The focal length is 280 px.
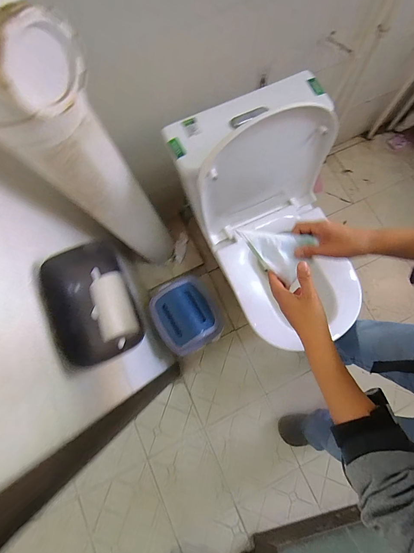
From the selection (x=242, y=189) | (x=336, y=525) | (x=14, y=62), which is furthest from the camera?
(x=336, y=525)

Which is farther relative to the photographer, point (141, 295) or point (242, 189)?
point (141, 295)

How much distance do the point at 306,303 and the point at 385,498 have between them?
22.3 cm

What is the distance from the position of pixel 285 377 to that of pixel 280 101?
3.641ft

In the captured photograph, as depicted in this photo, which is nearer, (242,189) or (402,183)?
(242,189)

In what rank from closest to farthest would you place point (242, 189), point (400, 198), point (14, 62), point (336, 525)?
point (14, 62) < point (242, 189) < point (336, 525) < point (400, 198)

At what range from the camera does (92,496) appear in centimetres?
137.5

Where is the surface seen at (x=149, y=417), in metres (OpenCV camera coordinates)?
(-0.252, 0.628, 1.337)

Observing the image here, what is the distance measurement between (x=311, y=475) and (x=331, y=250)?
1.246m

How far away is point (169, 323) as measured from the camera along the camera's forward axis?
39.91 inches

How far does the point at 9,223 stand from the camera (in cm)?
59.9

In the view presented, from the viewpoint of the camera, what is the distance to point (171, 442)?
52.37 inches

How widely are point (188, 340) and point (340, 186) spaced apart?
1138 millimetres

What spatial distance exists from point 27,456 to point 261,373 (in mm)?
1049

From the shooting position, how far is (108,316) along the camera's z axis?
588mm

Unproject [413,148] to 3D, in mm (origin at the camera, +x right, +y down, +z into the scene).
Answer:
(1246, -772, 1524)

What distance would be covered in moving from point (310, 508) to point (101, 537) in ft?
3.063

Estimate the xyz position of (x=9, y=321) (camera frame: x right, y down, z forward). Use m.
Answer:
(-0.327, 0.071, 0.493)

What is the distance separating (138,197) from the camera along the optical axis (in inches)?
34.75

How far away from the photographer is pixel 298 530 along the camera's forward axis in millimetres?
1204

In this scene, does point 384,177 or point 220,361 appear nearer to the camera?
point 220,361

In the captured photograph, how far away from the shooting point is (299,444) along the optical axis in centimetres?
124.5

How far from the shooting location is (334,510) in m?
1.241
